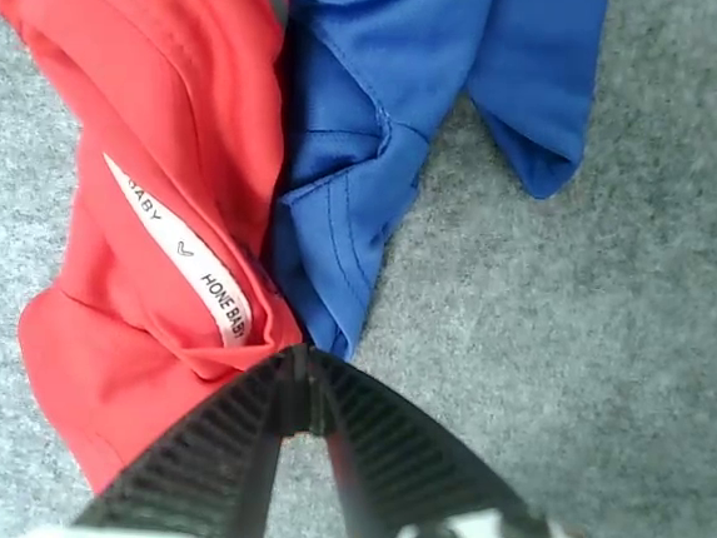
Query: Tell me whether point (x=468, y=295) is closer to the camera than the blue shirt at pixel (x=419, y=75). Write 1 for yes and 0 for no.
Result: 0
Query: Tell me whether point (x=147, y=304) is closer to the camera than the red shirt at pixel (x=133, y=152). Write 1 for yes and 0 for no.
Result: 0
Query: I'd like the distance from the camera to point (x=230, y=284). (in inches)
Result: 5.9
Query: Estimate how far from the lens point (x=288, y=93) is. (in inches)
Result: 6.3
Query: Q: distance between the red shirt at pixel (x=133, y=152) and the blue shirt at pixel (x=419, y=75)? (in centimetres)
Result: 7.8
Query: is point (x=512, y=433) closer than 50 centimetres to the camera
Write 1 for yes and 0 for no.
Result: 1
